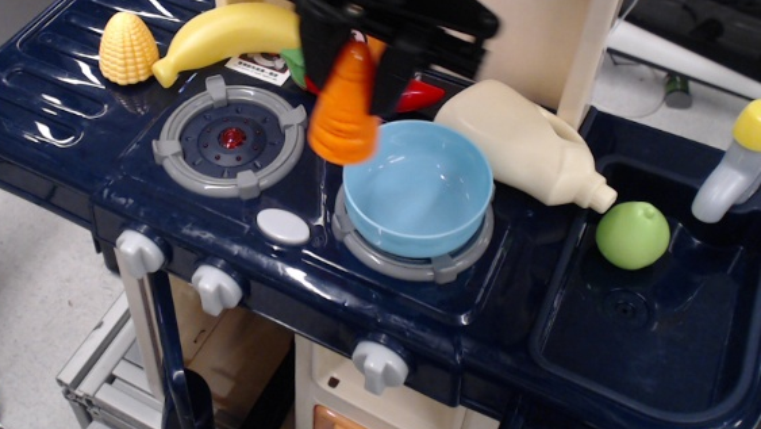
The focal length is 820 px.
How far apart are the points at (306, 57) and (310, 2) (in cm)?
3.1
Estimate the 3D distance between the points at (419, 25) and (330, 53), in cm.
5.2
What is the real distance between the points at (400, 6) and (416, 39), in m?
0.017
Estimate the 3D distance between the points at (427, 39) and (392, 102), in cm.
3.8
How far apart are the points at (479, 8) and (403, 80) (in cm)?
4.3
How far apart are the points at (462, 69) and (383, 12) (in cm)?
4.0
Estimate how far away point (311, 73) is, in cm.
36.2
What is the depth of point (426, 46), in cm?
32.2
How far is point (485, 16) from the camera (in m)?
0.314
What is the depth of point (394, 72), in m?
0.335
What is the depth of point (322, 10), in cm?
33.3
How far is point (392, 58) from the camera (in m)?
0.330
